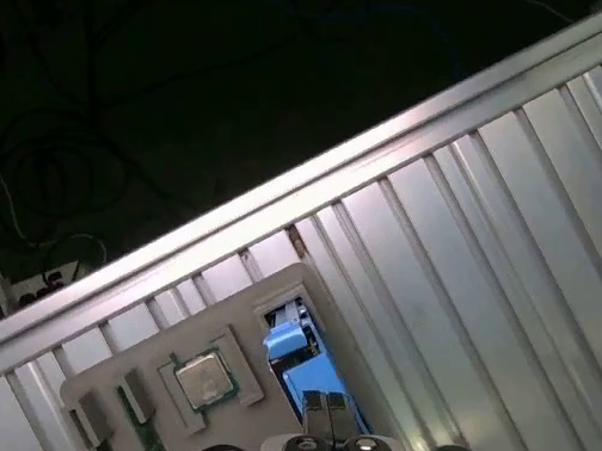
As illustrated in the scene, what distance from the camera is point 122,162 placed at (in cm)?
118.6

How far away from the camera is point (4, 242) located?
1.182 metres

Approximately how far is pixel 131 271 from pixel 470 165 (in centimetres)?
26.9

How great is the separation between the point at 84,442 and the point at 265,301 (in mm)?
158

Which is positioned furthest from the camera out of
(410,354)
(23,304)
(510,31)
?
(510,31)

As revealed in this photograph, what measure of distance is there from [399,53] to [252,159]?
0.464 metres

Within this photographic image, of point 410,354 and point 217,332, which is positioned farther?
point 410,354

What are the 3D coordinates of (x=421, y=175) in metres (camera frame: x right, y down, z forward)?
(0.092, -0.038, 0.362)

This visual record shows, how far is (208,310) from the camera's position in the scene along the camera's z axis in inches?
13.67

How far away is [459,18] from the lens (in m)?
1.216

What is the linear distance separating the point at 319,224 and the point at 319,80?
91.8cm

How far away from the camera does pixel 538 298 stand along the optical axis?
1.188 ft

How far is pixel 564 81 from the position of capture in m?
0.366

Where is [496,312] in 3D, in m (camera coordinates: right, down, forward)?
(0.150, 0.066, 0.361)

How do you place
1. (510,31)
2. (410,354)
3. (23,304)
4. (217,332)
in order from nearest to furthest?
(217,332), (410,354), (23,304), (510,31)

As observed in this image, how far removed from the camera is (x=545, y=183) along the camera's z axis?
365 millimetres

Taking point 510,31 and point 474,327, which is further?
point 510,31

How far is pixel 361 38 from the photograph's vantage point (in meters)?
1.206

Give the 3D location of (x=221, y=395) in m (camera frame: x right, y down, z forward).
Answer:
(-0.057, 0.121, 0.334)

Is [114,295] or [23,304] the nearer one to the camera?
[114,295]

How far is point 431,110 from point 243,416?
27.0 cm

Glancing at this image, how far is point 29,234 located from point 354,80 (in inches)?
35.90

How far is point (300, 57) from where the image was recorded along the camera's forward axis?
3.938 feet
